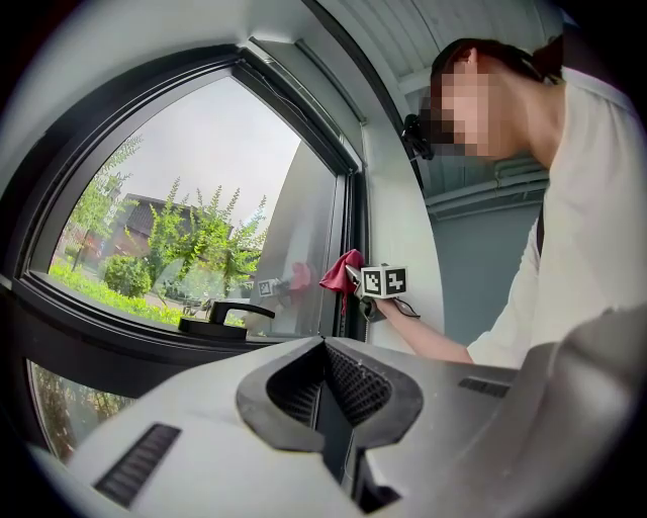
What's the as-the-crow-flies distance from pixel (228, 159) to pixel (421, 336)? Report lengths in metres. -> Roughly 0.62 metres.
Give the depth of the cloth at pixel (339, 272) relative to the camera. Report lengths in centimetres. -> Somewhere near 47 centimetres.
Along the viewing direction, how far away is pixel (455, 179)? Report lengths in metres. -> Roughly 1.40 metres.
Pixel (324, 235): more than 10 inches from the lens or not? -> Yes
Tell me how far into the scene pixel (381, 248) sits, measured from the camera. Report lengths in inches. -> It's about 20 inches away.
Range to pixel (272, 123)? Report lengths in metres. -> Its depth is about 0.43 metres.
